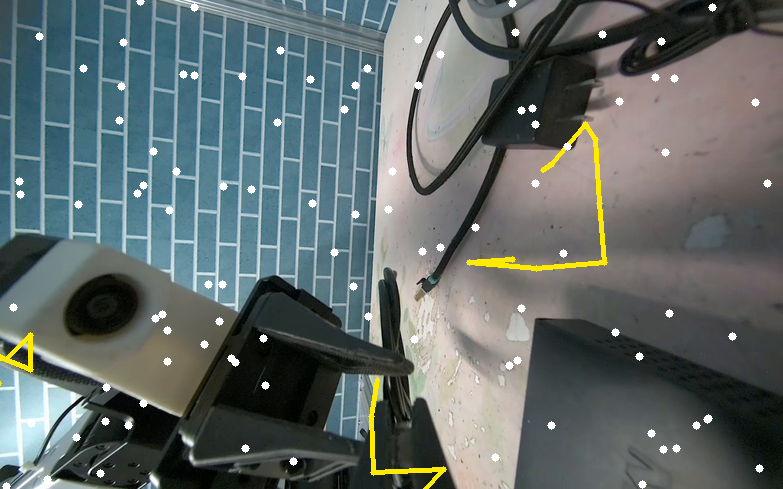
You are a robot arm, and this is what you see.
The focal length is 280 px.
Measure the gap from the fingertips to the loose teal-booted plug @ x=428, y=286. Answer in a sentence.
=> The fingertips are 19.4 cm from the loose teal-booted plug @ x=428, y=286.
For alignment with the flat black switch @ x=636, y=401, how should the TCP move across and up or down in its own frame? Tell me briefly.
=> Roughly 7.4 cm right and 1.2 cm up.
